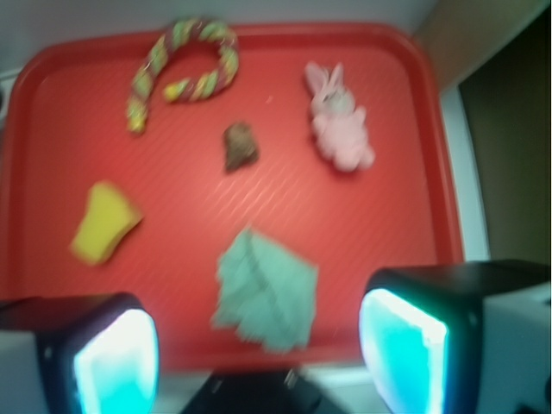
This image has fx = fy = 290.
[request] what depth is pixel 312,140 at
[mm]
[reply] 259 mm.
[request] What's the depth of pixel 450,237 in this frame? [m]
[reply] 0.237 m.
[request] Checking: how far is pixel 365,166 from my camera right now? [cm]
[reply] 22.3 cm.
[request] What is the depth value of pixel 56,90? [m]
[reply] 0.259 m.
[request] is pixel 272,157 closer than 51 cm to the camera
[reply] Yes.
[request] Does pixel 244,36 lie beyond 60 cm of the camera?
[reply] No.
